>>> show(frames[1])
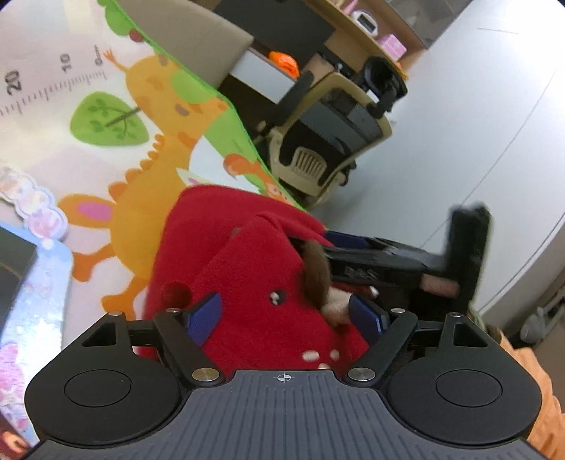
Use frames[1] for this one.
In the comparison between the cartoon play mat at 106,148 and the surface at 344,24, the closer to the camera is the cartoon play mat at 106,148.
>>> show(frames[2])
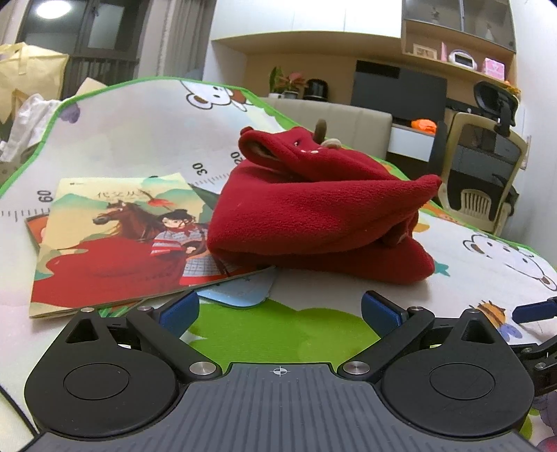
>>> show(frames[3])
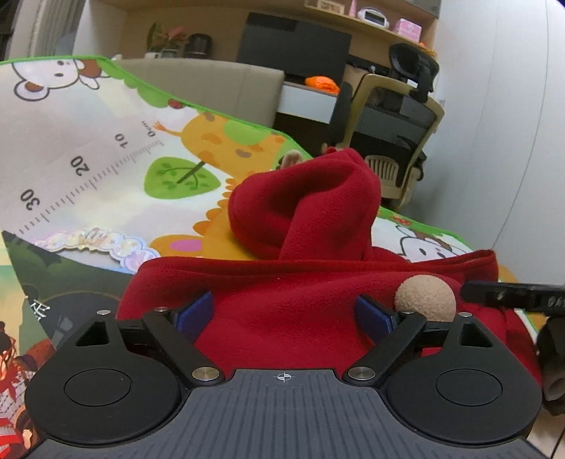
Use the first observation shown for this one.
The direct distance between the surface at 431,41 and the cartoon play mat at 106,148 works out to 214.1 centimeters.
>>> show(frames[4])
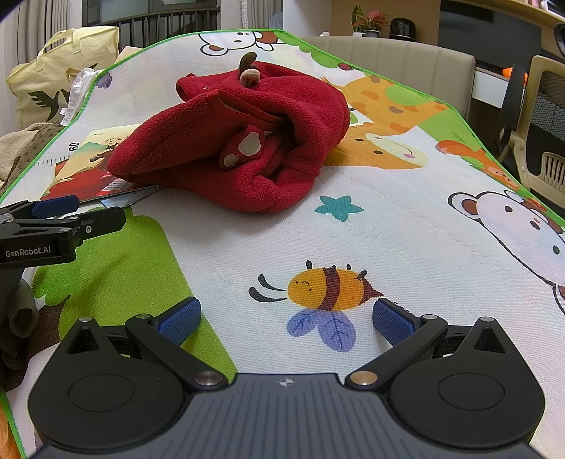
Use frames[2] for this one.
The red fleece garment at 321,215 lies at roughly 17.8 centimeters from the camera.
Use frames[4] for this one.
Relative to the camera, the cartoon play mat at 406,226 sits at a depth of 21.9 centimeters.
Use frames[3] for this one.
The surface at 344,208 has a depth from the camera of 24.1 centimeters.
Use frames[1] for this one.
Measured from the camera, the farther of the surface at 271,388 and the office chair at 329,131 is the office chair at 329,131.
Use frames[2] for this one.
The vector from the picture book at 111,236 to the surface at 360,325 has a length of 23.6 centimeters.
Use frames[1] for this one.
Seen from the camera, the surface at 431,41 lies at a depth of 132.5 centimeters.
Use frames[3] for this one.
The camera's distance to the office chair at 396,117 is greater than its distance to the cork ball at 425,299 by 88.7 centimeters.
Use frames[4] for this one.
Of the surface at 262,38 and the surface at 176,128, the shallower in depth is the surface at 176,128.
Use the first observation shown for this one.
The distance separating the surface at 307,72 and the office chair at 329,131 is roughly 33.2 centimeters.
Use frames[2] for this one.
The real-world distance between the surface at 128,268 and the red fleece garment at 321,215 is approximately 15.5 centimeters.
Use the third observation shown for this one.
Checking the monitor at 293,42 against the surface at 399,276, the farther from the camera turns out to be the monitor at 293,42.
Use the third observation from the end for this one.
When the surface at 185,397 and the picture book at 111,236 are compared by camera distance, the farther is the picture book at 111,236.
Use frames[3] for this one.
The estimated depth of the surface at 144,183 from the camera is 38.7 centimeters.
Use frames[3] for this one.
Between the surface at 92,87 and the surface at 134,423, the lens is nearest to the surface at 134,423.
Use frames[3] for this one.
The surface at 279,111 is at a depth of 128.8 centimeters.
